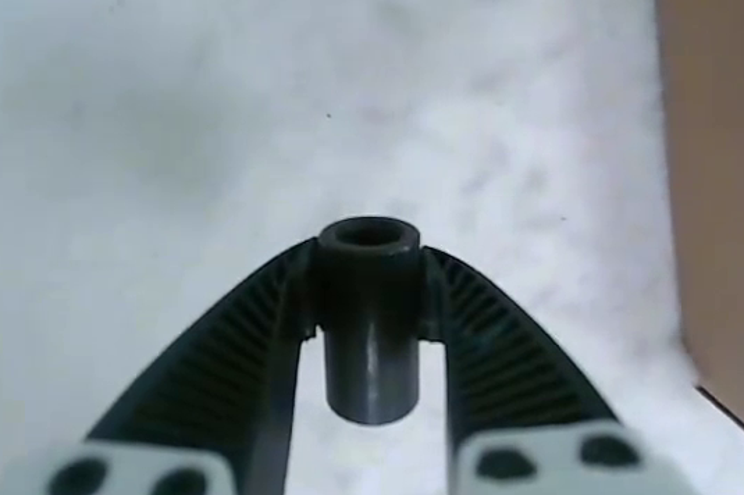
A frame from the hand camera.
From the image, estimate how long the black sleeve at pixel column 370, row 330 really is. approx. 1.6 in
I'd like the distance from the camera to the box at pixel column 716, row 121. approx. 6.4 in
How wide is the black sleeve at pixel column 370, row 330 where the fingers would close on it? approx. 0.9 in
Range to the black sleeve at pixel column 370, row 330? approx. 4.8 in
